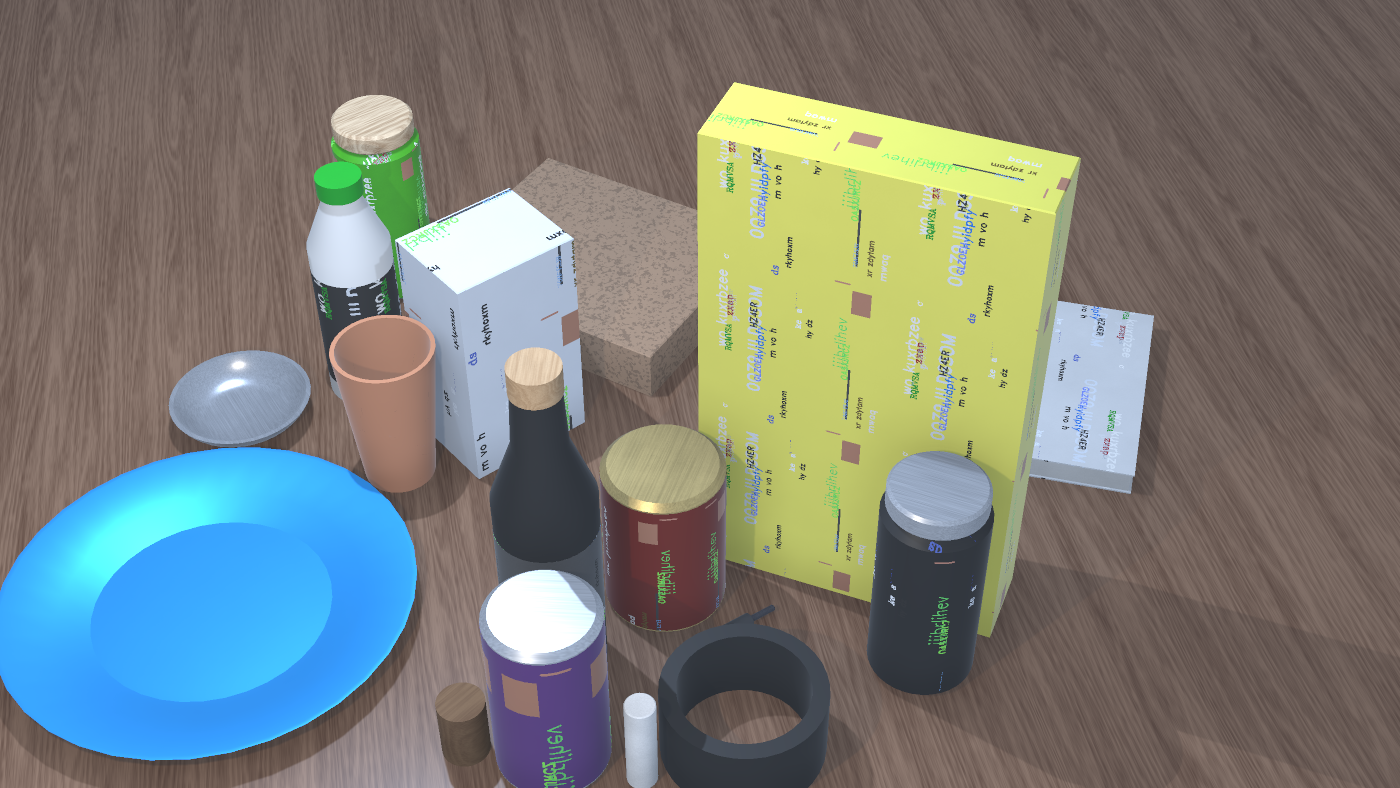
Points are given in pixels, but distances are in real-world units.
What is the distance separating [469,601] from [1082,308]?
0.492 metres

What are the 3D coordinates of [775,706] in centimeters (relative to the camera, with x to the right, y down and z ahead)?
(4.4, 18.2, 107.9)

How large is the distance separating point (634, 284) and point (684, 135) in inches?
9.73

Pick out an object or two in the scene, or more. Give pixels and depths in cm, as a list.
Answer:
- cup (393, 404): 114.9 cm
- bowl (240, 398): 127.3 cm

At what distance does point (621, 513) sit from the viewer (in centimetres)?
106.0

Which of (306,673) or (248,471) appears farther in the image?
(248,471)

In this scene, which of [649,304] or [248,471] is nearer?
[248,471]

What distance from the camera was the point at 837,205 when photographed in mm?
953

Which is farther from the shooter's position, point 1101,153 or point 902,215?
point 1101,153

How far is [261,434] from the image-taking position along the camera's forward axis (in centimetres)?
124.6

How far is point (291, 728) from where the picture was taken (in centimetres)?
104.3

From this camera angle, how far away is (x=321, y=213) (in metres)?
1.187

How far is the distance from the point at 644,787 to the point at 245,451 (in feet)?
1.210

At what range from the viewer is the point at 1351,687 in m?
1.088

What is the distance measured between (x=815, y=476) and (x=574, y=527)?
16.4 centimetres

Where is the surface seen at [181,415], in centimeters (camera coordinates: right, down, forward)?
(-34.9, 1.4, 124.5)

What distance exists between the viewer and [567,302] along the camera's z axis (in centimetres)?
118.3

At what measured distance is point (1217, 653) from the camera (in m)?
1.108
